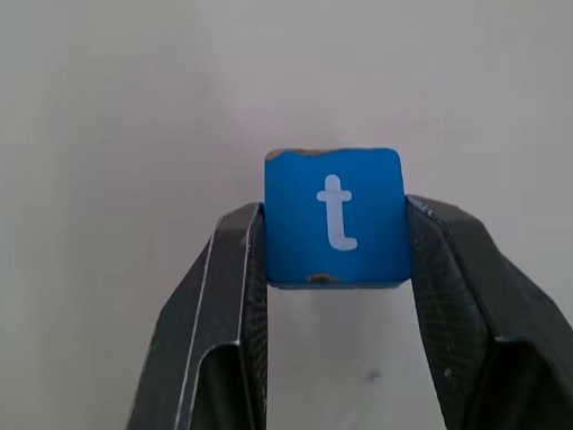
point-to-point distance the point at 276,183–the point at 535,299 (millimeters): 55
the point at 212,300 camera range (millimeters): 66
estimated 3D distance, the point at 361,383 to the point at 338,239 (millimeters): 31
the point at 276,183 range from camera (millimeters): 98
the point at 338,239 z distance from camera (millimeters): 95
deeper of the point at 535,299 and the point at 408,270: point at 408,270
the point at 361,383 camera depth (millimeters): 95
